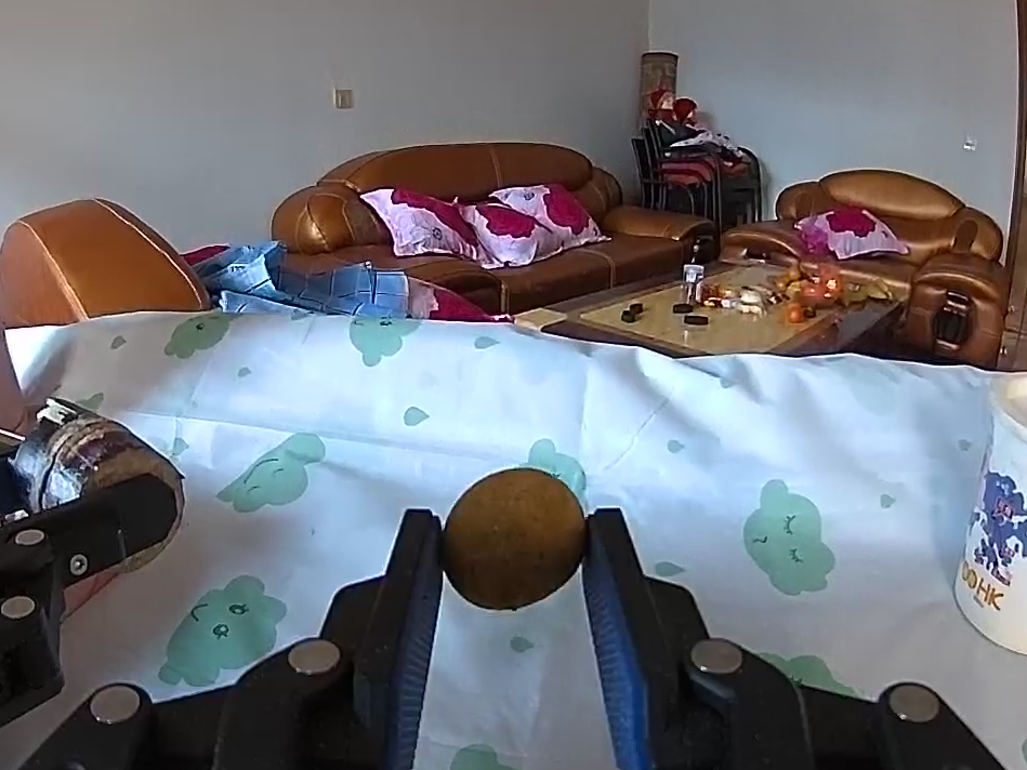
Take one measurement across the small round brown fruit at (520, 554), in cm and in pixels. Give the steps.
Actual size ≈ 2.5 cm
Edges: (482, 478), (543, 600)
Size in pixels = √((543 − 482)² + (600 − 478)²) = 136 px
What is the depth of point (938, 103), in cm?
311.9
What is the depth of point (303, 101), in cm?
265.9
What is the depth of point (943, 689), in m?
0.19
